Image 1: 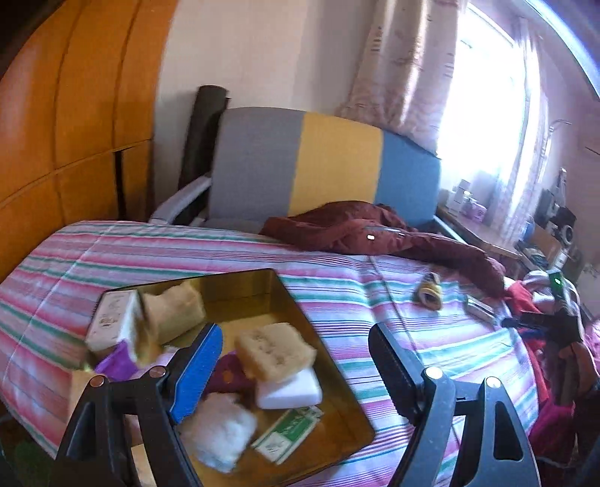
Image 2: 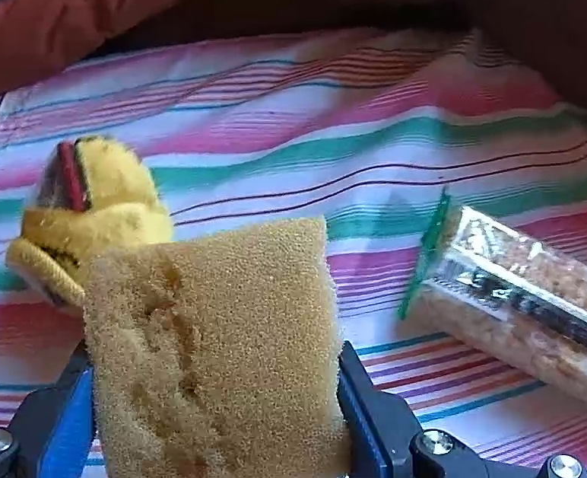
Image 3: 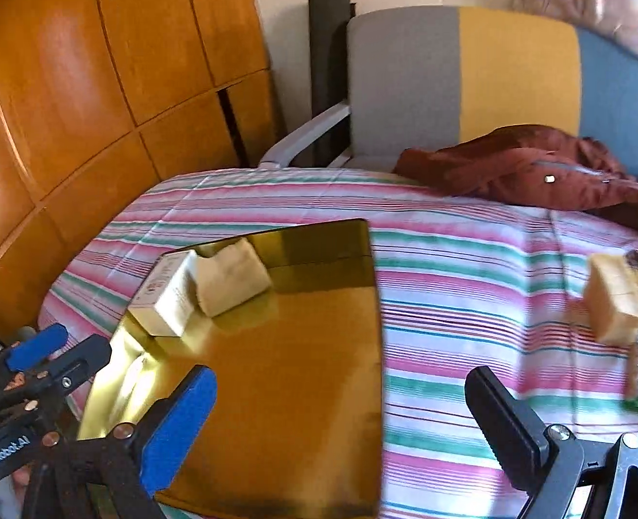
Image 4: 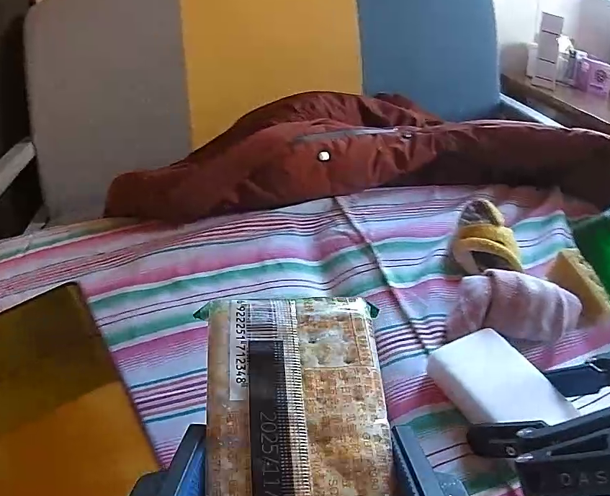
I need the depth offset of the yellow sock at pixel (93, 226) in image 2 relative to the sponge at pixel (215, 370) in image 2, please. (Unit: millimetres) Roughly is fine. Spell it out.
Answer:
fifty-nine millimetres
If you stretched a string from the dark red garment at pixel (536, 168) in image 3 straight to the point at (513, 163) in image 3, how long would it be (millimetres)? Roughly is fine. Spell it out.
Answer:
thirty-eight millimetres
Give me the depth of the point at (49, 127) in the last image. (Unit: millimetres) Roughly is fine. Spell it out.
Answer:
eight hundred fifty-six millimetres
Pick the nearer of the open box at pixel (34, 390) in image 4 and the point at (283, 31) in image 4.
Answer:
the open box at pixel (34, 390) in image 4
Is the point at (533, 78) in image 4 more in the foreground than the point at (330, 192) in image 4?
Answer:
no
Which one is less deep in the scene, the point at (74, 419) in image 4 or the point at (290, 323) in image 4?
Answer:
the point at (290, 323) in image 4
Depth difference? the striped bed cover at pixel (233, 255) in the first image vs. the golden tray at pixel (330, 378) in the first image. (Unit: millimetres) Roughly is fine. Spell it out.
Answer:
two hundred twenty-four millimetres
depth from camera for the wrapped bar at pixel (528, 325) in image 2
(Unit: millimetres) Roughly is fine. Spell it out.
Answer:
one hundred fifty-three millimetres
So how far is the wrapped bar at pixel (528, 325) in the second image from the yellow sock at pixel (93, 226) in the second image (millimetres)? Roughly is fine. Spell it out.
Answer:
one hundred sixty millimetres
